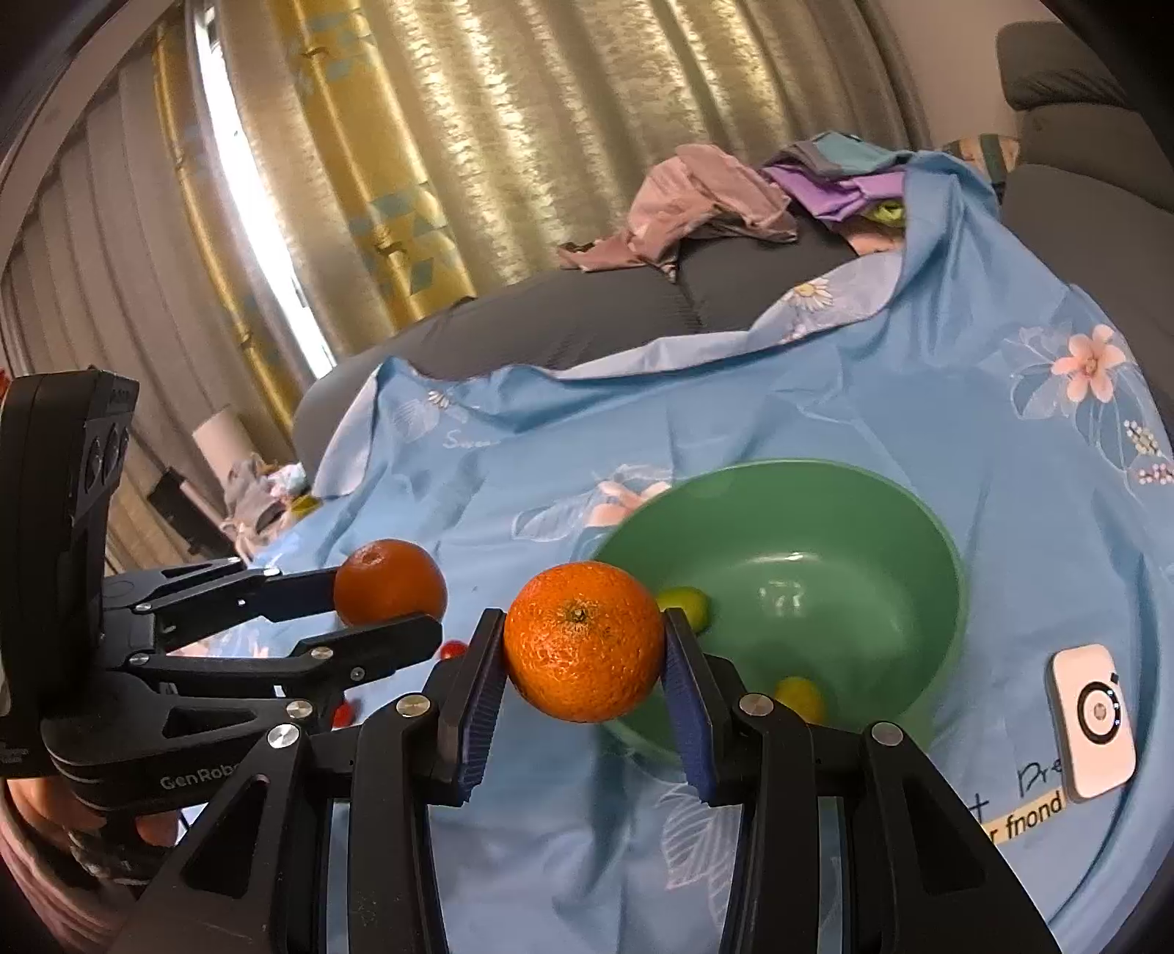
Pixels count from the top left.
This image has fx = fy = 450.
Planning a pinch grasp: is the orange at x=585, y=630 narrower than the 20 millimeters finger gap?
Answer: Nope
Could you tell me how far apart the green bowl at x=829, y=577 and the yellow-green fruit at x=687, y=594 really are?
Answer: About 97 millimeters
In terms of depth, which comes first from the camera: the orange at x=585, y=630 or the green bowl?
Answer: The orange
